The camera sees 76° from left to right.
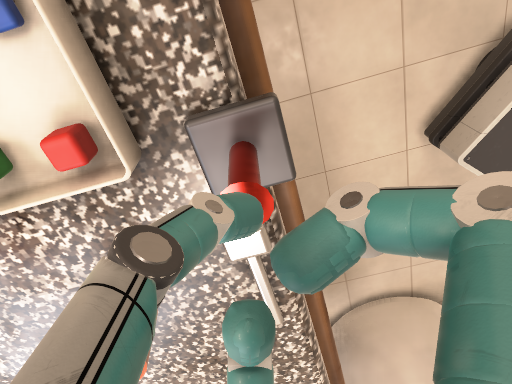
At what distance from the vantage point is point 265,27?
95.9 cm

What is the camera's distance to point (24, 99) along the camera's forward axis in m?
0.20

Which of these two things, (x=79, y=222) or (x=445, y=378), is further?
(x=79, y=222)

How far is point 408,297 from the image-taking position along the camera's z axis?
5.126ft

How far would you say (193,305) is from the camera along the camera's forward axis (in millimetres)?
303

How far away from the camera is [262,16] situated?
0.94 metres

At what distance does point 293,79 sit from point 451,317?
41.61 inches

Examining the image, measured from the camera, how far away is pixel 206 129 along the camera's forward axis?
20.0 centimetres

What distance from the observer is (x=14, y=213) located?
242 mm

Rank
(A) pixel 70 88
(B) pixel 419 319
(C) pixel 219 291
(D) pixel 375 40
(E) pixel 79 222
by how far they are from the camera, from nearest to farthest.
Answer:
(A) pixel 70 88
(E) pixel 79 222
(C) pixel 219 291
(D) pixel 375 40
(B) pixel 419 319

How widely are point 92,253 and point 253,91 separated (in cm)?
18.1

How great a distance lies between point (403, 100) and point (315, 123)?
29.8 cm

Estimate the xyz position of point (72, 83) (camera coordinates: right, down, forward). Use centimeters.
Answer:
(-10.8, -6.4, 19.2)

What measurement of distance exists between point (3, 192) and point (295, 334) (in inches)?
10.99

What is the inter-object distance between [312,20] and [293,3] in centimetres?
7.2

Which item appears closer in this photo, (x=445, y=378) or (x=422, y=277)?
(x=445, y=378)

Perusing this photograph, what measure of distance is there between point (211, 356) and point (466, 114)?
1.00 metres

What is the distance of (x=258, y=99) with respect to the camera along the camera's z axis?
0.20 m

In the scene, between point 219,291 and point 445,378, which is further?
point 219,291

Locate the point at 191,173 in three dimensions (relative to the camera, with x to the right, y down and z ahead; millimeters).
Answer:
(-45, -13, 232)

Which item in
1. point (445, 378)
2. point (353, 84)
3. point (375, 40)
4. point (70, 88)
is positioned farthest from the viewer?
point (353, 84)

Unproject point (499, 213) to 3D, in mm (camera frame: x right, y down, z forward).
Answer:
(49, 4, 66)

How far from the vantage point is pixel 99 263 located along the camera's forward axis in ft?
0.25
